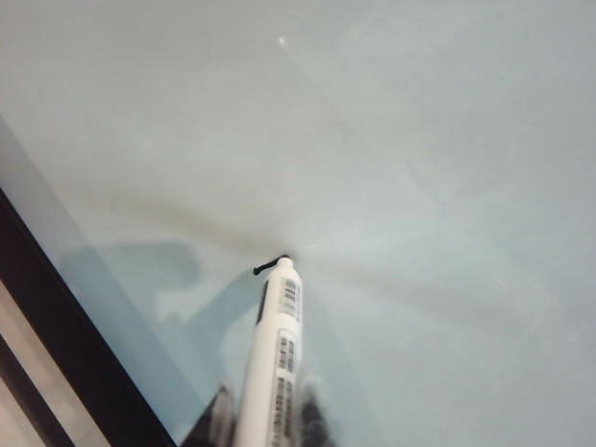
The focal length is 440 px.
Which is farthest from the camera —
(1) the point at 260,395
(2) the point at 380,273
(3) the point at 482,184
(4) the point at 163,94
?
(4) the point at 163,94

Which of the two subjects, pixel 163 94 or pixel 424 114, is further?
pixel 163 94

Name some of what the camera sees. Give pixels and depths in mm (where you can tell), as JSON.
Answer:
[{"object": "stroke", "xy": [265, 266]}, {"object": "pen", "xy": [279, 360], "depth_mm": 115}]

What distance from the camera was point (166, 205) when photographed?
0.805ft

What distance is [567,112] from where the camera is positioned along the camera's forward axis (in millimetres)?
120

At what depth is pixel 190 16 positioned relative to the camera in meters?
0.192

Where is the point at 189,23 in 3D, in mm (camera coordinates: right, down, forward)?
(-47, -88, 194)

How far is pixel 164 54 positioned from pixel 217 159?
5.5 centimetres

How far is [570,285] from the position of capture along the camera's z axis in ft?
0.435

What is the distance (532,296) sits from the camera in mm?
141

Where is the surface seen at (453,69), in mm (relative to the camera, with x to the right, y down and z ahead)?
(48, -47, 134)

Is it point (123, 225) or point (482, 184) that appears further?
point (123, 225)

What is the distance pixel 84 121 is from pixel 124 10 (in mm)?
83

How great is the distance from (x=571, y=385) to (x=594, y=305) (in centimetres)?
3.1

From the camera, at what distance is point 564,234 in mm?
129

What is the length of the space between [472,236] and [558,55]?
0.059 m

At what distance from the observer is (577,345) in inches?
5.38

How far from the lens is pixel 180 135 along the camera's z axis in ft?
0.724
